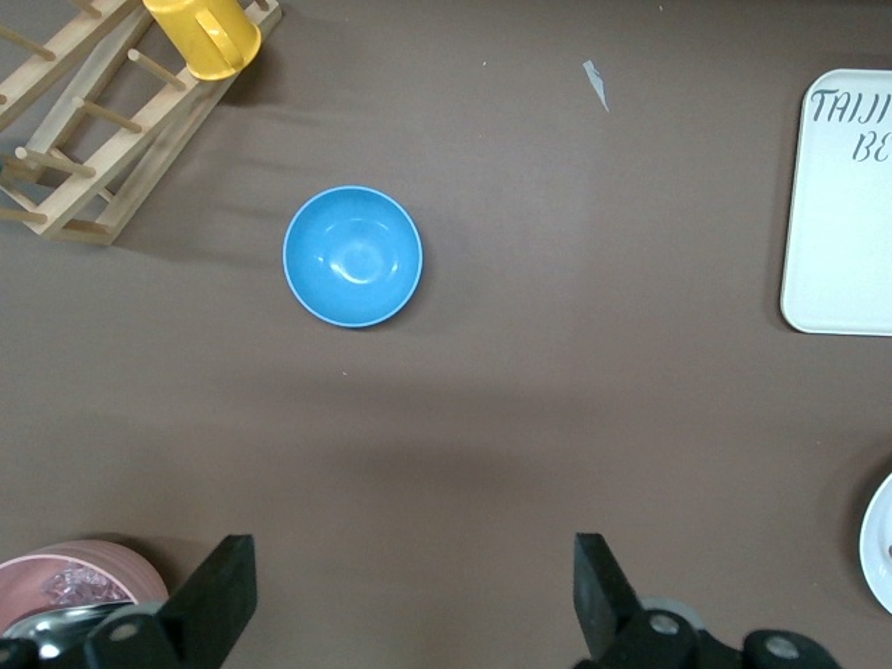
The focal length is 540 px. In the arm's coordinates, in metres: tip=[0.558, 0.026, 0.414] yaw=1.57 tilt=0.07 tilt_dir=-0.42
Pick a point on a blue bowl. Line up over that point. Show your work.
Blue bowl: at (351, 254)
Where the gripper would land: (451, 341)
Offset right in the picture: about -0.100 m
Offset up in the picture: about 0.094 m
Picture right, in the arm's axes = (cos(yaw), sin(yaw)) = (cos(1.57), sin(1.57)) = (0.001, 1.000)
Picture up, in the arm's axes = (-sin(yaw), cos(yaw)) = (-1.000, 0.001)
Move = offset right * picture right + offset up * picture up = -0.100 * (0.001, 1.000) + 0.094 * (-1.000, 0.001) = (-0.094, -0.100) m
Target = tip + move = (0.558, 0.026) + (-0.094, -0.100) = (0.464, -0.074) m
Distance to move = sqrt((-0.094)^2 + (-0.100)^2) = 0.137 m
Lined up before the move (within 0.02 m)? 0.137 >= 0.02, so no
